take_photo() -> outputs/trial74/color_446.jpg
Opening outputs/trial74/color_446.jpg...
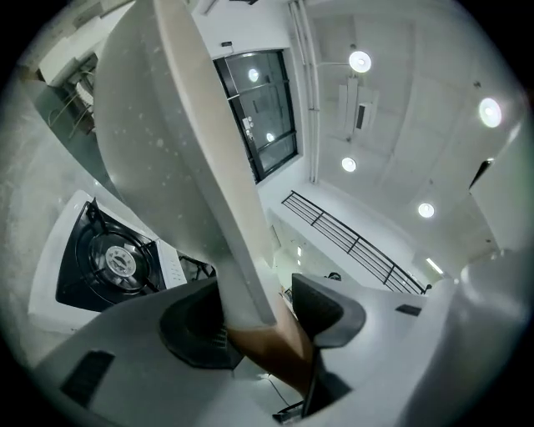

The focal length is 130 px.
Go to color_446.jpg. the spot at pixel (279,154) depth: 4.00 m
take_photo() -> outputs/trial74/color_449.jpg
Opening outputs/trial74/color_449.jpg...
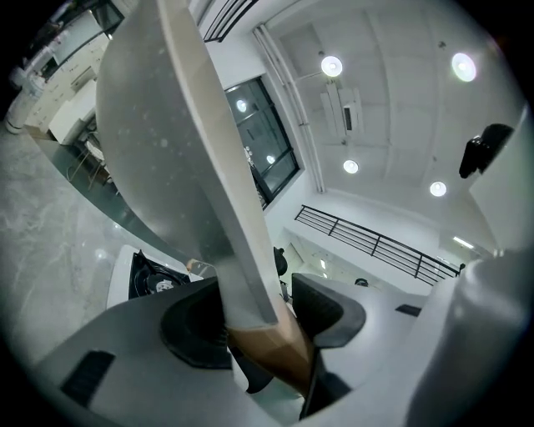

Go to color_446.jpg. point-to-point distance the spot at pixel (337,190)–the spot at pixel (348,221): 1.44 m
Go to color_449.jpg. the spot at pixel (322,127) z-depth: 3.41 m
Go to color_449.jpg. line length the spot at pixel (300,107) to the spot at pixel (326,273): 6.81 m
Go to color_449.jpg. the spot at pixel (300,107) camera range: 2.96 m
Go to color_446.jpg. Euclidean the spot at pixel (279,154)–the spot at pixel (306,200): 1.96 m
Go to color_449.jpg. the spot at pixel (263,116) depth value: 3.11 m
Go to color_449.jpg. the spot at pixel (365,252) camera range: 3.14 m
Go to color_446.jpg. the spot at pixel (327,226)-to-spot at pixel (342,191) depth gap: 0.64 m
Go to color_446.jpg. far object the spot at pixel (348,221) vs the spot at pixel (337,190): the spot at pixel (337,190)
